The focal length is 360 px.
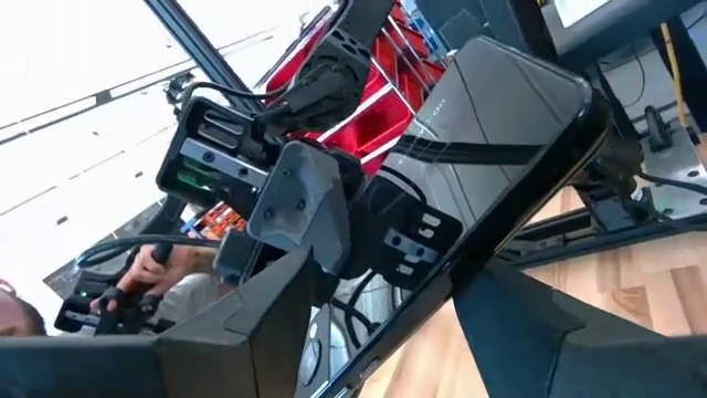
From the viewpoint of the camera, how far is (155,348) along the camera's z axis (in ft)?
0.113

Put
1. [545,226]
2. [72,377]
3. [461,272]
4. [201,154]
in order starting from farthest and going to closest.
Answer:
[545,226] → [201,154] → [461,272] → [72,377]

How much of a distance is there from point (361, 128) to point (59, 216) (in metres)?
2.610

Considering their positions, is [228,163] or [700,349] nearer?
[700,349]

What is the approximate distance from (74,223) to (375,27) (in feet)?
11.692

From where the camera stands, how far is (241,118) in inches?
7.93

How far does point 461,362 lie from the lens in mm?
461

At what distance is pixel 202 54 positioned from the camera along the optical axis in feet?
1.659

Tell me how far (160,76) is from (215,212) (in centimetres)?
379.9

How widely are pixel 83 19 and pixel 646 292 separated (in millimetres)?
4060

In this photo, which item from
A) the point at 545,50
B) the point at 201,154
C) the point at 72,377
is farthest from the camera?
the point at 545,50

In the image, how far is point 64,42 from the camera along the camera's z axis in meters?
2.987

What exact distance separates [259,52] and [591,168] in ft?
11.655

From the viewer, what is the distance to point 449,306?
56.9 centimetres

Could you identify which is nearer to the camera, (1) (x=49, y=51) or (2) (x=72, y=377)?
(2) (x=72, y=377)

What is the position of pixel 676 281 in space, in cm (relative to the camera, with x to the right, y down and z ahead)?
(33.3, 8.0, 35.9)

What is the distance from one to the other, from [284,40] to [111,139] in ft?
6.147

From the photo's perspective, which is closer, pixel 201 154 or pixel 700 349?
pixel 700 349

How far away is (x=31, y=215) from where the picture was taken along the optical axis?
2.845m

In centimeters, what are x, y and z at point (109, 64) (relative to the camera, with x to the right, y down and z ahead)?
(-210.0, -122.2, 317.6)

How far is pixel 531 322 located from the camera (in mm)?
66

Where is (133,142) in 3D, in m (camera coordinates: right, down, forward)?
(-1.971, -0.555, 3.314)

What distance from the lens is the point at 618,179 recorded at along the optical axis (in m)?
0.387
